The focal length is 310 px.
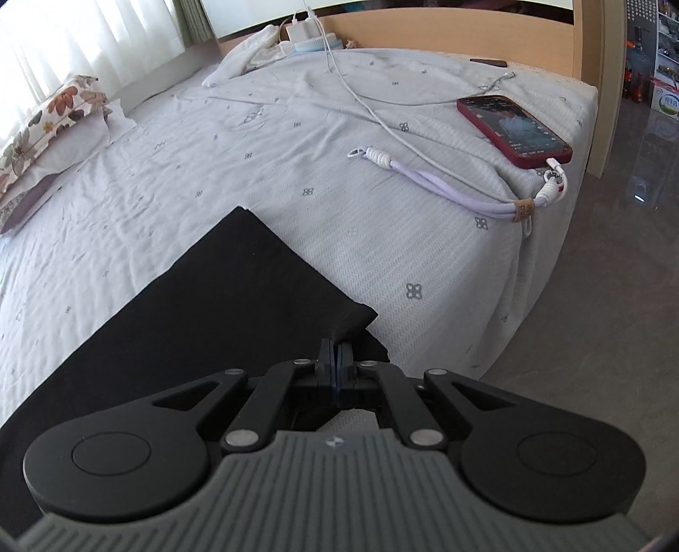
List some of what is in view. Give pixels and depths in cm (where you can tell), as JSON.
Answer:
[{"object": "white charging cable", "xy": [456, 176]}, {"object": "red phone", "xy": [514, 129], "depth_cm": 28.3}]

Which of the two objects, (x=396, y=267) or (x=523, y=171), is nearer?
(x=396, y=267)

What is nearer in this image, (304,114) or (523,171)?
(523,171)

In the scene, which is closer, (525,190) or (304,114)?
(525,190)

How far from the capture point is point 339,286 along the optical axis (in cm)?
22.0

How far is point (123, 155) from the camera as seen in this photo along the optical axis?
26.86 inches

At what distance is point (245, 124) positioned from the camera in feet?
1.564

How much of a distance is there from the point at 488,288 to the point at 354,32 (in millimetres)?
806

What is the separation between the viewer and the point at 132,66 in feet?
3.674

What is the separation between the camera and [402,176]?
0.278 metres

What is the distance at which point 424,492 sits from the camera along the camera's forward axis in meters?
0.040

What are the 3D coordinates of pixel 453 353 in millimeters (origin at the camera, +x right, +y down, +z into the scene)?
(87, 63, 220)

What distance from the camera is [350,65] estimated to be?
57.1cm

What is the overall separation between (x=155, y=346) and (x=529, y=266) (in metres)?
0.365

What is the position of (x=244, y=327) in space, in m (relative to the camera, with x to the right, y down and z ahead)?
(-0.066, 0.042, 0.217)

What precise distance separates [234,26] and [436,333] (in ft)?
4.834

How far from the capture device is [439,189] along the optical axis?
247mm

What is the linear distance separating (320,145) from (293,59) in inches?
21.93
